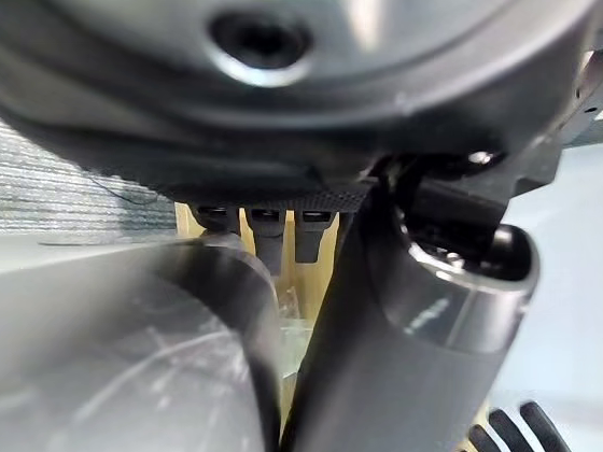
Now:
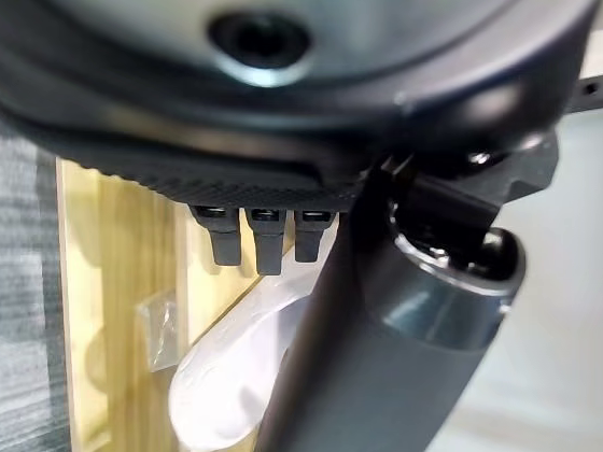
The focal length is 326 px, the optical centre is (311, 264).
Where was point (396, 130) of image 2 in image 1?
on the gripper
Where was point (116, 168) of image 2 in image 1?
on the gripper
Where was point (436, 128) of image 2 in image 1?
on the gripper
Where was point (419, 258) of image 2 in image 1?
moved
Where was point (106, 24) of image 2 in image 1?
on the gripper
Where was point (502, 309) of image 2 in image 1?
on the gripper
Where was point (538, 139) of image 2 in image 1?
on the gripper
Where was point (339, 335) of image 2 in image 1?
on the gripper
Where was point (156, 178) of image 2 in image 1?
on the gripper
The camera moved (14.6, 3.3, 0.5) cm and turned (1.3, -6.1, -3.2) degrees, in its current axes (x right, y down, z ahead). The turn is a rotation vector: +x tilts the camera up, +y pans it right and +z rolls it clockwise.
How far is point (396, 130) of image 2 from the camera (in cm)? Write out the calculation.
In image 1: it moves with the camera, so can't triangulate
Estimated depth ≈ 5.3 cm
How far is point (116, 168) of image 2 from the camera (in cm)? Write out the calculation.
In image 1: it moves with the camera, so can't triangulate
Estimated depth ≈ 6.4 cm
